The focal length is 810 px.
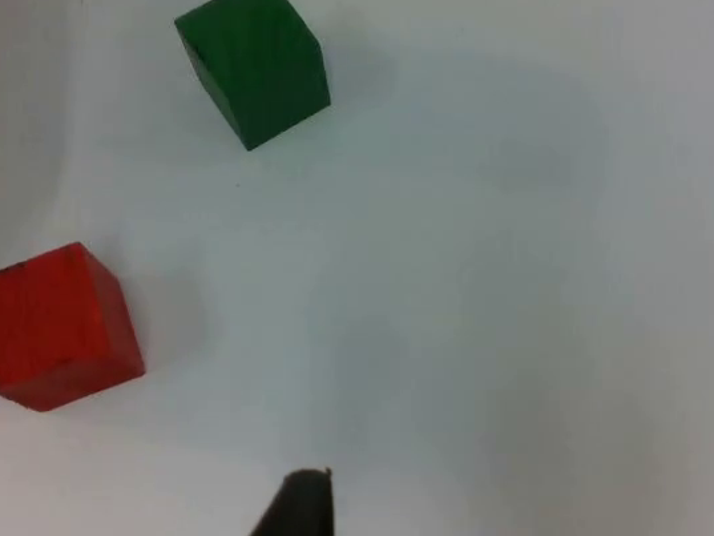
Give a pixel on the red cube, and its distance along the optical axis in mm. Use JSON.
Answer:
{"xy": [51, 325], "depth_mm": 329}

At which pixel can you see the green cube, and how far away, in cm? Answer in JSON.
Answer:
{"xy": [253, 61], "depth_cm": 36.5}

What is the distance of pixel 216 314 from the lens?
37.8 cm

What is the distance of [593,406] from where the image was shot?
0.353 metres

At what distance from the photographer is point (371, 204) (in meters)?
0.394

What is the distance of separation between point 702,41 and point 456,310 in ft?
0.625

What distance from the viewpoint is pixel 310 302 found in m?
0.377

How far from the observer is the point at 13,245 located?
396mm

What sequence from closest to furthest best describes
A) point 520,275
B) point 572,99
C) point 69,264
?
point 69,264 → point 520,275 → point 572,99

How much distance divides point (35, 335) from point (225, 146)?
0.444 feet

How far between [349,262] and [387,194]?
0.130 feet

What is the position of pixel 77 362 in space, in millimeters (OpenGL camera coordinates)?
(-112, -38, -326)

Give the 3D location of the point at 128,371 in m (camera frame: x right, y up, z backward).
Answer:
(-0.100, -0.046, -0.357)

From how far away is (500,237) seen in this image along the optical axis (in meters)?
0.384

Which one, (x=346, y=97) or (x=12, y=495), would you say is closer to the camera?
(x=12, y=495)

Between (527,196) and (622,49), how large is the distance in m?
0.096

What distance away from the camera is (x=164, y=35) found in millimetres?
434

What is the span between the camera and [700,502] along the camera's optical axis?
1.103 ft

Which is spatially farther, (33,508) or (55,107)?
(55,107)
